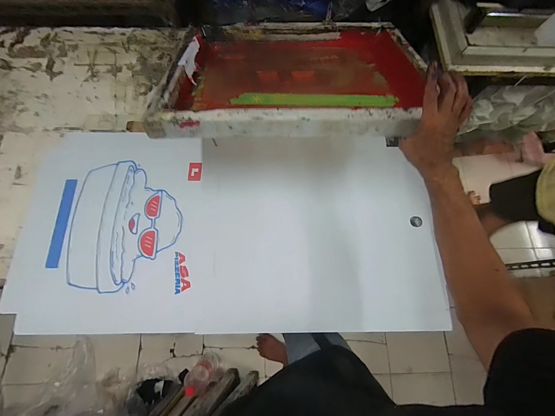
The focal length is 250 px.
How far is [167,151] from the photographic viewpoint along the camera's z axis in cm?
61.5

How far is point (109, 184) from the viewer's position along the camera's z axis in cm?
58.9

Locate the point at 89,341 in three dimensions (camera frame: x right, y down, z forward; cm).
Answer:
(-86.6, 61.4, 115.9)

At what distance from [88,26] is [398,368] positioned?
1751 mm

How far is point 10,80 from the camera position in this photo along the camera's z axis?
648 millimetres

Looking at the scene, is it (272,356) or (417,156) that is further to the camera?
(272,356)

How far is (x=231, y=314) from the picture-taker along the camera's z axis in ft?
1.74

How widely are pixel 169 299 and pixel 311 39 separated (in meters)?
0.74

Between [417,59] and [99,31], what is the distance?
2.725ft

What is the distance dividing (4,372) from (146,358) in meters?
0.61

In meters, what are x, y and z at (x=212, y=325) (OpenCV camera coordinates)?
(-0.136, 0.244, 0.521)

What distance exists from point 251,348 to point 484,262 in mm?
1117

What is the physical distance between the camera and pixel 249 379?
1067 millimetres

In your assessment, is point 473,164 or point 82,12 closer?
point 82,12

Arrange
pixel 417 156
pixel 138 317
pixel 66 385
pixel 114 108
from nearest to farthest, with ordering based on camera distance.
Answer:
1. pixel 417 156
2. pixel 138 317
3. pixel 114 108
4. pixel 66 385

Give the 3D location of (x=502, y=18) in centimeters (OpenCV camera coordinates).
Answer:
(63.8, -53.8, 71.3)

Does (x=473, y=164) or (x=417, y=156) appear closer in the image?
(x=417, y=156)

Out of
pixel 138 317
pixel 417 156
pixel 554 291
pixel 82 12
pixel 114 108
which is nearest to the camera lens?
pixel 417 156

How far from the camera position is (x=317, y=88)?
567 mm

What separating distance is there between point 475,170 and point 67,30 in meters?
1.87

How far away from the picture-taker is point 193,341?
120.7cm

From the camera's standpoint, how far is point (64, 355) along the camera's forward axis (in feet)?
3.78

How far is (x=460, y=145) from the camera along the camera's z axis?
4.855 ft
